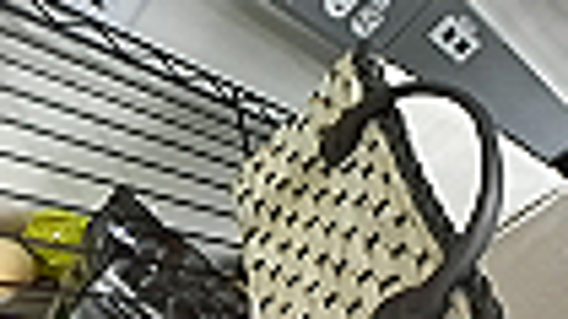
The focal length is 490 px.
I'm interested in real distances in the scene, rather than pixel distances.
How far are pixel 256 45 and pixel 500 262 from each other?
38.5cm

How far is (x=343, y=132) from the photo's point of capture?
1.032 feet

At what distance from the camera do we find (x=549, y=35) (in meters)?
0.641

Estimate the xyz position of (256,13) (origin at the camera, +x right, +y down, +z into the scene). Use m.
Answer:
(-0.028, -0.157, 0.544)

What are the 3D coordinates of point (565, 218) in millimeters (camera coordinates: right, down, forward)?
(316, 66, 511)

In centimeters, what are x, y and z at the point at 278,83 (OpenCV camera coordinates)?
(-0.5, -9.4, 61.7)

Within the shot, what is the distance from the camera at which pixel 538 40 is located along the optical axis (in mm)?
643

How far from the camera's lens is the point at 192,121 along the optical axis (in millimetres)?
625

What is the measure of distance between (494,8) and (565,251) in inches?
12.15

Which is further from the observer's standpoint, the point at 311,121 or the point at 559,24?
the point at 559,24

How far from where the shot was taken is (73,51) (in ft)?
1.749

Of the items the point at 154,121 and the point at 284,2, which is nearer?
the point at 284,2

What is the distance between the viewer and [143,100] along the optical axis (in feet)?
1.921

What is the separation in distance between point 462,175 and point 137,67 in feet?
1.137

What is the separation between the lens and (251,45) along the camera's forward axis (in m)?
0.571

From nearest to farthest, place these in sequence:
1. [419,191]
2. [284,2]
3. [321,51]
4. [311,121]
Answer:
[419,191] → [311,121] → [284,2] → [321,51]

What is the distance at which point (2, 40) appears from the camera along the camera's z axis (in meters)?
0.514

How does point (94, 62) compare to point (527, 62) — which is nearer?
point (94, 62)

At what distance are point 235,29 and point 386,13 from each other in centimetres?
16.6

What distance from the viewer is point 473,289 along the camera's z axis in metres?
0.219

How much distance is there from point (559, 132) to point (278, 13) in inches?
19.09

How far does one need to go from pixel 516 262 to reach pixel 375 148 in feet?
1.141

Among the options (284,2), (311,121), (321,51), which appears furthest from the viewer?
(321,51)
